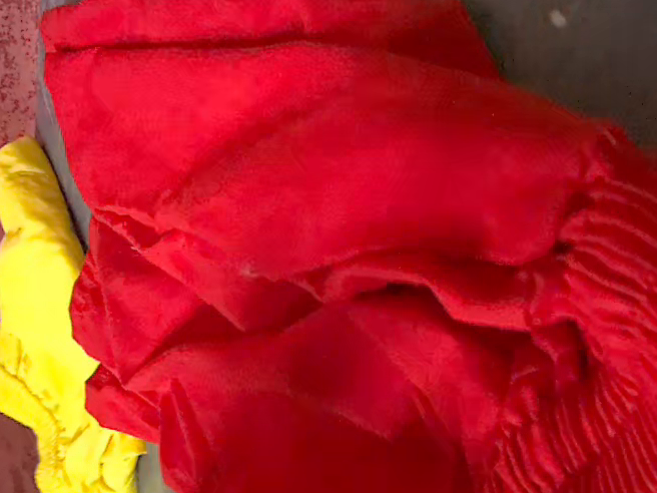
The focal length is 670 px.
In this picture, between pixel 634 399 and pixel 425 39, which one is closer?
pixel 634 399

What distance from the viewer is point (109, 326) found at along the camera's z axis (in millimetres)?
383

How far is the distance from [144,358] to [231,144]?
0.404 feet

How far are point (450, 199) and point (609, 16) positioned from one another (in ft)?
0.218

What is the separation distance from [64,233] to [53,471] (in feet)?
0.800

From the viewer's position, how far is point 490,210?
15.4cm

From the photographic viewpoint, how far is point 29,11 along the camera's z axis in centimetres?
66.8

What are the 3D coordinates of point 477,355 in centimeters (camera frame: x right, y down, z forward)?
(3.9, 2.6, 17.0)

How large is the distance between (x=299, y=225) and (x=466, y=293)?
6.6 cm

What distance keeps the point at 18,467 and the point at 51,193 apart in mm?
443

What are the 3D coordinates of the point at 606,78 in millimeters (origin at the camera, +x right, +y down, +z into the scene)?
(77, -43, 178)

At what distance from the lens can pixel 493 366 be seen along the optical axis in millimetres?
166

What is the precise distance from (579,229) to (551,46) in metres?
0.082

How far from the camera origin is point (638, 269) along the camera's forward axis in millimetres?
118

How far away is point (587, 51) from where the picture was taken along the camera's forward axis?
0.595ft

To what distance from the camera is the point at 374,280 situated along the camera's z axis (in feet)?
0.629

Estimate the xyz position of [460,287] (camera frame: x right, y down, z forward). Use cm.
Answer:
(3.3, 0.9, 16.1)

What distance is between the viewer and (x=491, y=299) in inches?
6.08

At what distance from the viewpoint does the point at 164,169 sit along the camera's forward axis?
34.2cm
